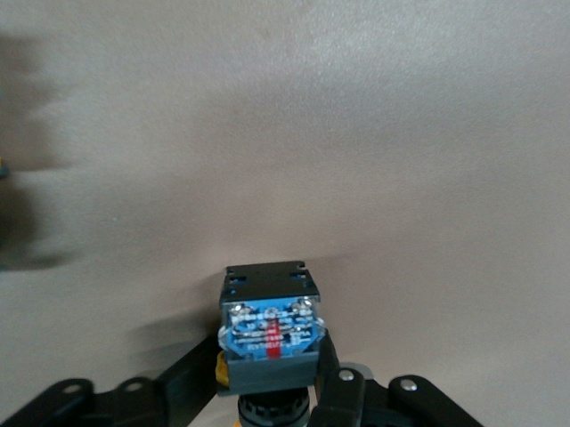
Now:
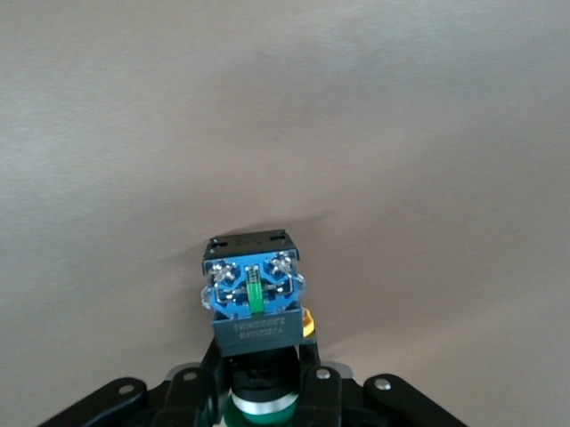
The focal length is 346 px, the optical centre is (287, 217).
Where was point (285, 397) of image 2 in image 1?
out of view
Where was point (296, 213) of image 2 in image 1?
[56, 40]
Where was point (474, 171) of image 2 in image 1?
[315, 33]
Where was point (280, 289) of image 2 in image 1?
moved
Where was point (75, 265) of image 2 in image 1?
out of view
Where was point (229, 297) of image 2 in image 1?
moved
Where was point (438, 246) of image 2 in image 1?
[267, 131]
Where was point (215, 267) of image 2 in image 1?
moved
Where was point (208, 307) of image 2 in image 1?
moved
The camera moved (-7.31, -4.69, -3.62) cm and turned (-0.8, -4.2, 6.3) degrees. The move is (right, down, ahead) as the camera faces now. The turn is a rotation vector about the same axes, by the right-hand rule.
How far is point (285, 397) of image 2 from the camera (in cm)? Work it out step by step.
In image 1: out of view, so can't triangulate
Depth by eye ≈ 12.6 cm
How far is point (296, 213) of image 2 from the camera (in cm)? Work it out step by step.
In image 1: (56, 40)
Lens distortion: small
Corrected for the turn = (56, 40) rotated by (0.8, 4.2, -6.3) degrees = (72, 66)
Disparity in x = 72 - 296 = -224 px
Pixels from centre = 72 - 287 = -215 px
Depth = (focal length * move right - pixels from centre * move ahead) / disparity = (346 * (-7.31) - (-215) * (-3.62)) / (-224) = (-2529.26 - 778.3) / (-224) = -3307.56 / (-224) = 14.8 cm
